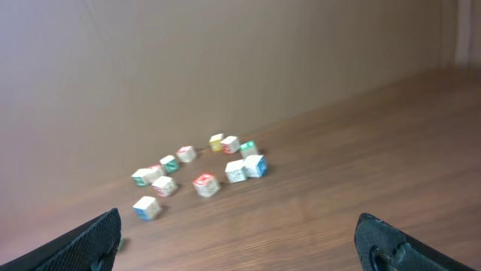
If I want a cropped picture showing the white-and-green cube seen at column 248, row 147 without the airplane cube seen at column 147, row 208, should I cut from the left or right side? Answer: left
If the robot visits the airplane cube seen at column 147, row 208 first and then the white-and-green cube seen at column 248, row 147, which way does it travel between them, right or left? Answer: right
